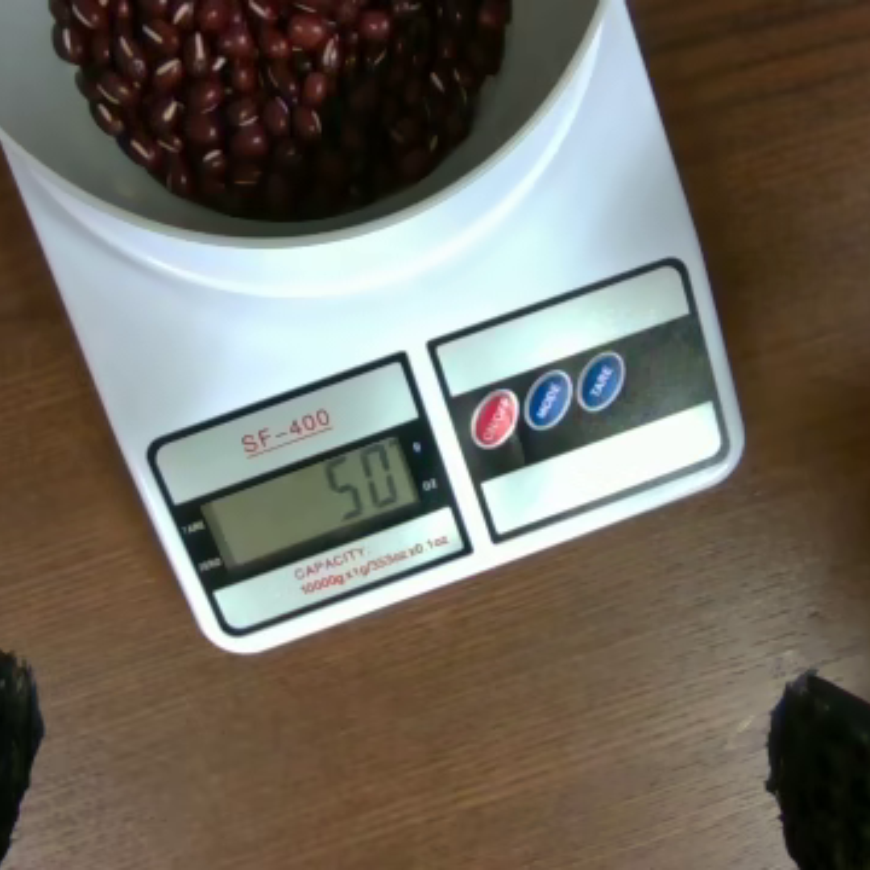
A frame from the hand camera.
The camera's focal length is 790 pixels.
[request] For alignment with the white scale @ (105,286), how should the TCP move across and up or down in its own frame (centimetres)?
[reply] It's 7.4 centimetres left and 2.3 centimetres up.
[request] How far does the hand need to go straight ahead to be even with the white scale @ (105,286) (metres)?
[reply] I'd say 0.111 metres.
